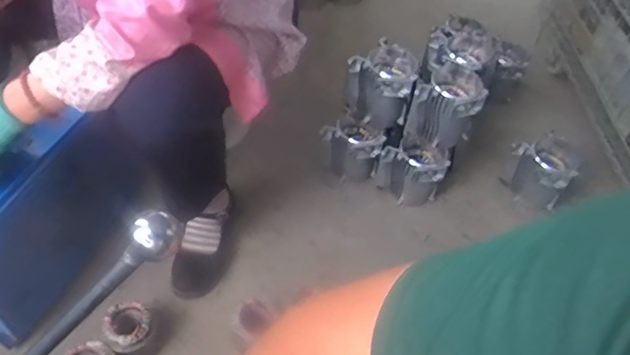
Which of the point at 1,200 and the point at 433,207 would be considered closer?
the point at 1,200

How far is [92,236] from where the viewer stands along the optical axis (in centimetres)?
93.2

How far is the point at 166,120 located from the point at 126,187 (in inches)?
9.68

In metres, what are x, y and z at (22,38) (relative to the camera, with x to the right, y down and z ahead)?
(-0.530, -0.252, 0.983)

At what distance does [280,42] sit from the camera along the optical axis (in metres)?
0.907

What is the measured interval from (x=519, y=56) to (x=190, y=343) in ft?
3.181

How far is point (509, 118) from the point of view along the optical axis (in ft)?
4.275

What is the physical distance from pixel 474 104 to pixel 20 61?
85.0 cm

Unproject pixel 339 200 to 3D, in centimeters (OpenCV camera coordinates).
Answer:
(5.2, 4.7, 111.8)

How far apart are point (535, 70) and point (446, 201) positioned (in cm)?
60.6

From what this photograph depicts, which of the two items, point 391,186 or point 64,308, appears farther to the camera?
point 391,186

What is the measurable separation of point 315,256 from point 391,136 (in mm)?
292

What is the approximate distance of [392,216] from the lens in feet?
3.614

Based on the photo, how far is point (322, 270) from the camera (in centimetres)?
103.5

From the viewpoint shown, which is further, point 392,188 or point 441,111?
point 392,188

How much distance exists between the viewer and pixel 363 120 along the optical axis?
1123 millimetres

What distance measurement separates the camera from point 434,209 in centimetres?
113.0

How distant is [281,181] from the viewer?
114.6 centimetres

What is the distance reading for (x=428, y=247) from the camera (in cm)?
108.9

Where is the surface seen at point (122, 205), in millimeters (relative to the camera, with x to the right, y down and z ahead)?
(-336, 48, 944)

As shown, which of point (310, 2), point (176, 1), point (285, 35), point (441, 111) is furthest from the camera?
point (310, 2)

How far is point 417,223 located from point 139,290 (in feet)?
1.818

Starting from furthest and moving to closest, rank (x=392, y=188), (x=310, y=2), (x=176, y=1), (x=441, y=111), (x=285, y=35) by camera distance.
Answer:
(x=310, y=2) → (x=392, y=188) → (x=441, y=111) → (x=285, y=35) → (x=176, y=1)
